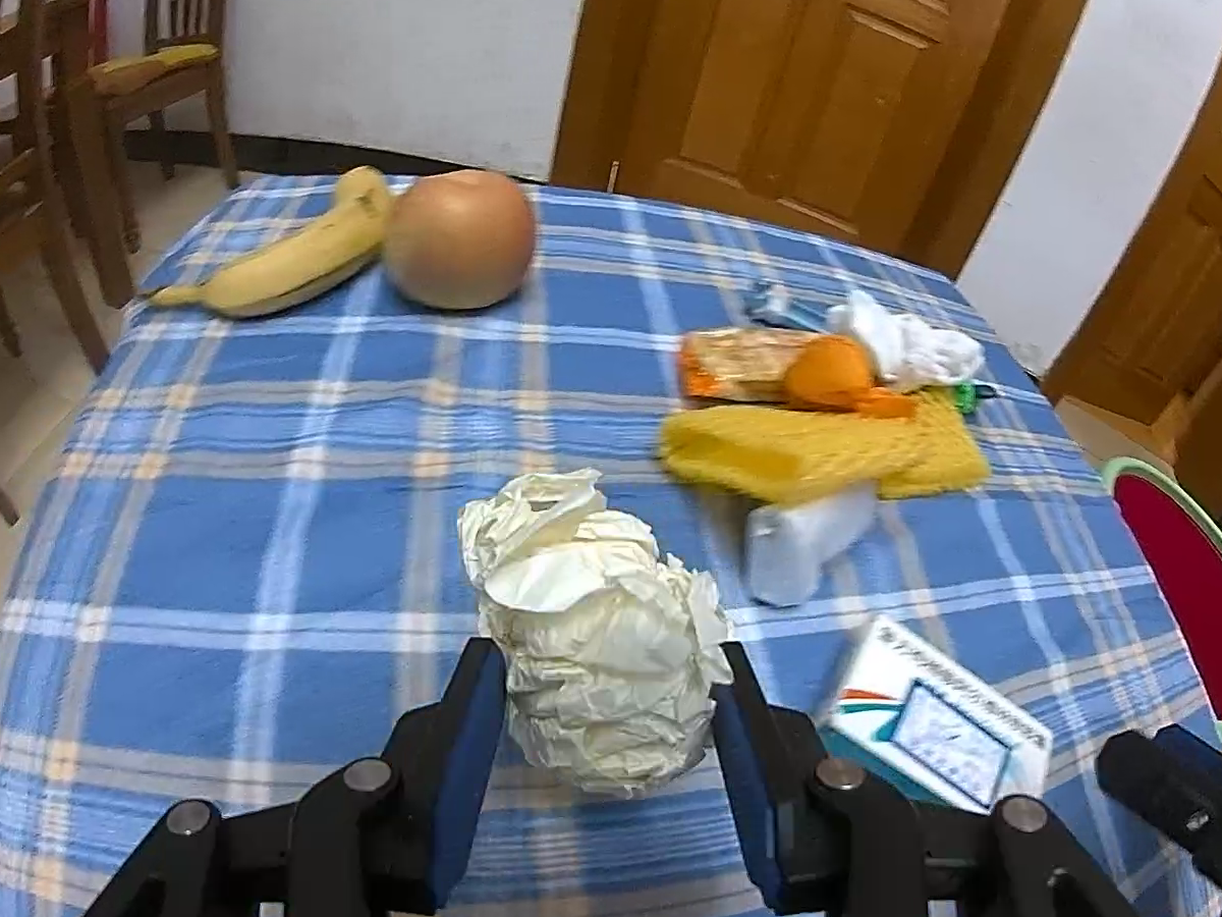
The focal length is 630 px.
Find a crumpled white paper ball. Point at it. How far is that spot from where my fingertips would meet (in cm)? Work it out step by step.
Where the fingertips would meet: pixel (612, 659), depth ≈ 13.1 cm
Crumpled white paper ball: pixel (601, 637), depth ≈ 10.5 cm
Ahead = object depth − fingertip depth = 10.5 − 13.1 = -2.6 cm
Right of the fingertips ≈ -0.2 cm
Down from the fingertips ≈ -1.1 cm
Total distance = √(ahead² + right² + down²) = √((-2.6)² + (-0.2)² + (-1.1)²) = 2.8 cm
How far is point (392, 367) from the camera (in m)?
0.246
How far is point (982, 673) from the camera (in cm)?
20.7
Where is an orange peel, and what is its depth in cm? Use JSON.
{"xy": [833, 373], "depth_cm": 22.7}
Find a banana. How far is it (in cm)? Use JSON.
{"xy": [285, 265], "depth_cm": 23.9}
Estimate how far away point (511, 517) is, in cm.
12.2
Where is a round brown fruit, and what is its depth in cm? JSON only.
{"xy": [462, 239], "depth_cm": 24.0}
